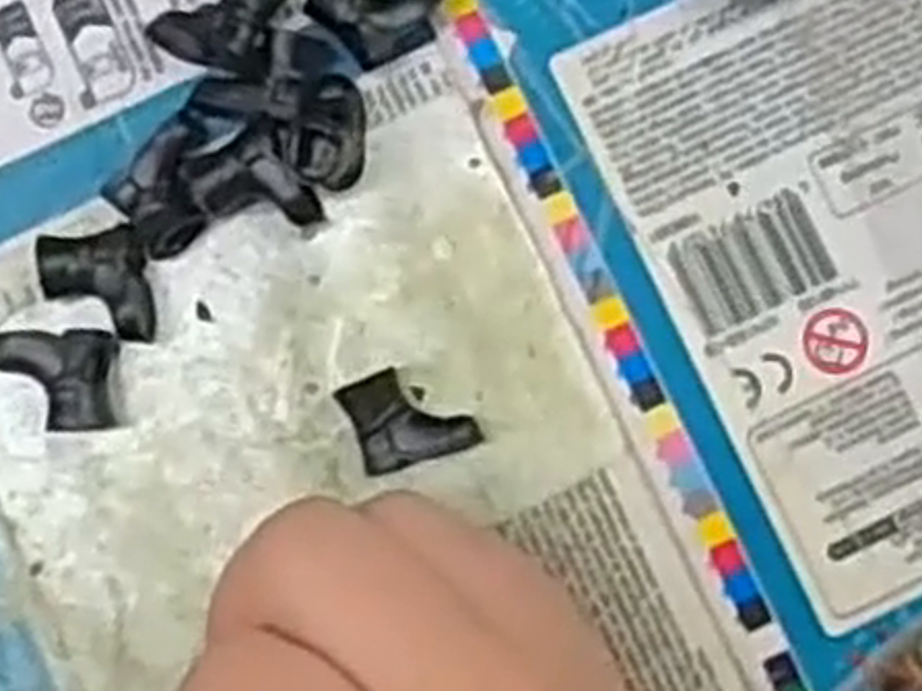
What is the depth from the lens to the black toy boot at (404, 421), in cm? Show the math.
Edges: (364, 468), (477, 421)
Actual size across the view: about 2.1 cm
Apparent size = sqrt((477 - 364)^2 + (468 - 421)^2) = 122 px
Focal length: about 1510 px
Depth = focal length * actual size / apparent size = 1510 * 2.1 / 122 = 26.0 cm
